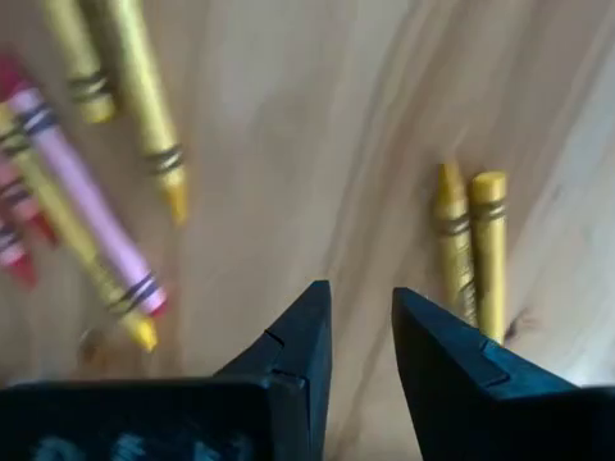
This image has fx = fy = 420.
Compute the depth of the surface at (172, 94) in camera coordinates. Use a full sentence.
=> Looking through the camera, the surface at (172, 94) is about 12.4 centimetres away.
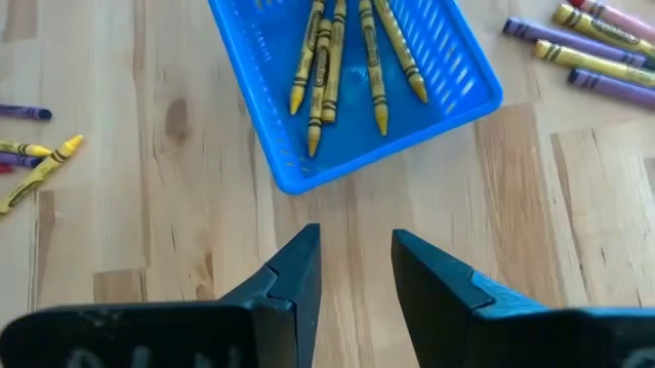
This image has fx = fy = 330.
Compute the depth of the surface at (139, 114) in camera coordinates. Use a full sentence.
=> Looking through the camera, the surface at (139, 114) is about 24.3 centimetres away.
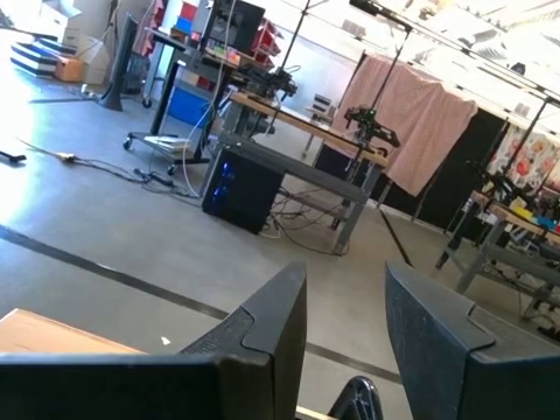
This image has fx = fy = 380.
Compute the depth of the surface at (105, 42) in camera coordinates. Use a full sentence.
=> Looking through the camera, the surface at (105, 42) is about 493.5 centimetres away.
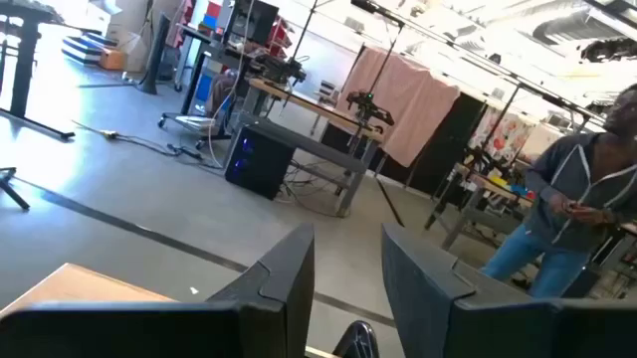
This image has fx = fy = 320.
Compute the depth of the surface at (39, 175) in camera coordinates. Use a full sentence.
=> Looking through the camera, the surface at (39, 175) is about 187.7 centimetres away.
